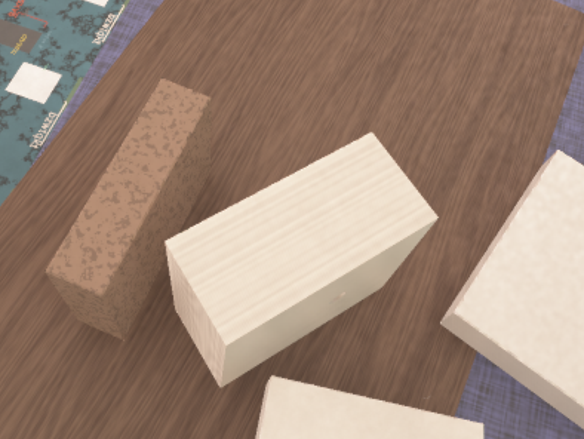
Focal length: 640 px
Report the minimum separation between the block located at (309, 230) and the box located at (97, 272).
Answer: Approximately 1.6 cm.
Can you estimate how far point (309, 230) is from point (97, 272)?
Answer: Approximately 8.5 cm.
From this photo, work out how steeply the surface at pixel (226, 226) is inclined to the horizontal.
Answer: Approximately 0 degrees.
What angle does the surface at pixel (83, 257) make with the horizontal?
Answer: Approximately 0 degrees.
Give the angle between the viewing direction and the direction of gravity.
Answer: Approximately 24 degrees.
